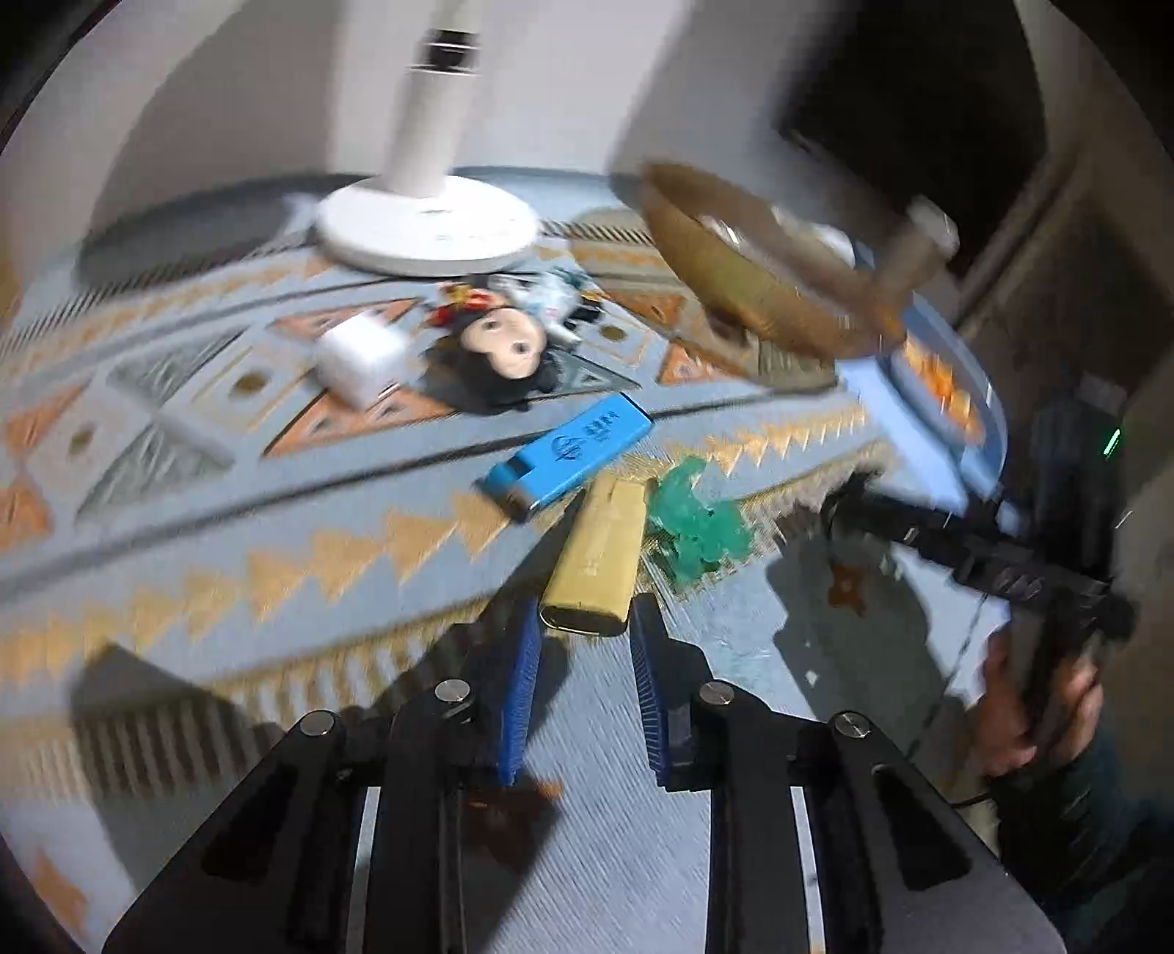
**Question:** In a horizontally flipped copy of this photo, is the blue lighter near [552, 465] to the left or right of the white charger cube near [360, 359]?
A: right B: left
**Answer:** B: left

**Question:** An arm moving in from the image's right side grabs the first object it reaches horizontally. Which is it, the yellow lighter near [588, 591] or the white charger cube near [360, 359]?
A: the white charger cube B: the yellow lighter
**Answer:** B: the yellow lighter

